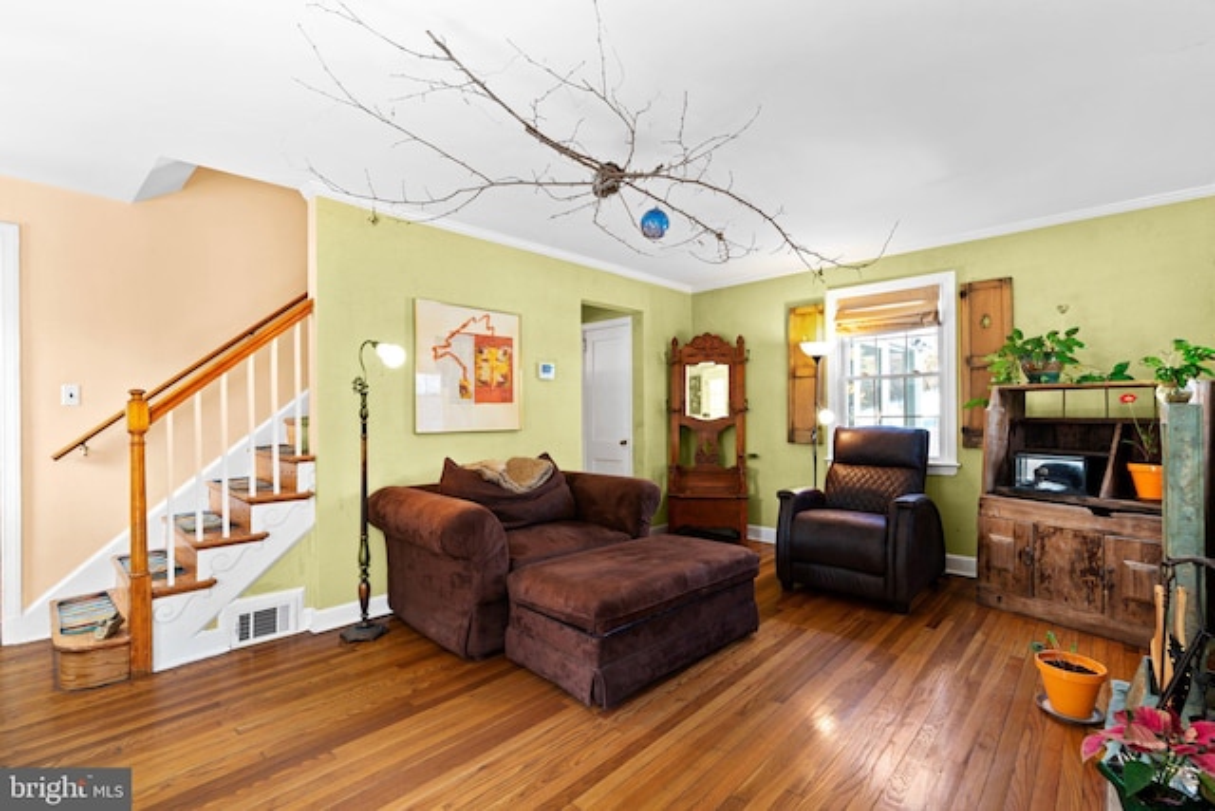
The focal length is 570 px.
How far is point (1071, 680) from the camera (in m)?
2.105
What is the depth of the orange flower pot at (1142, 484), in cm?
291.4
